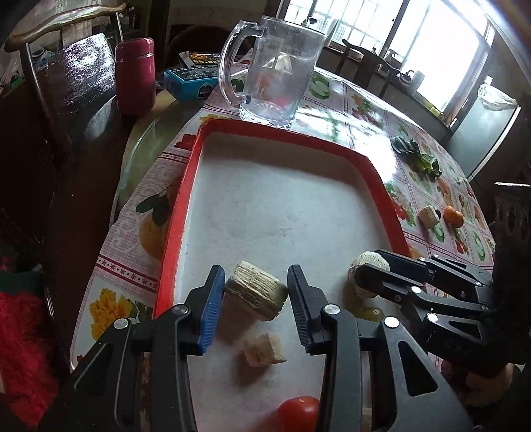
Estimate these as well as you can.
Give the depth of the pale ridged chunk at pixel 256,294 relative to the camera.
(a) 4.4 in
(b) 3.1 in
(a) 4.4 in
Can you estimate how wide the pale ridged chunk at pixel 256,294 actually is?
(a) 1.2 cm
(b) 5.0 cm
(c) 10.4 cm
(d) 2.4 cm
(d) 2.4 cm
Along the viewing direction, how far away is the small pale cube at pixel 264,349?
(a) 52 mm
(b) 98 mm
(b) 98 mm
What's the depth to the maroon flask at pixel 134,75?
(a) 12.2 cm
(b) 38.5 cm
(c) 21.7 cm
(c) 21.7 cm
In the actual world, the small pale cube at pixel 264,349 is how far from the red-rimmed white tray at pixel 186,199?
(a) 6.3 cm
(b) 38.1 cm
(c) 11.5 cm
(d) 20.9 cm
(c) 11.5 cm
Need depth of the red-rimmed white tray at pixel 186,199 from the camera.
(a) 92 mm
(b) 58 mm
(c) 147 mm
(c) 147 mm
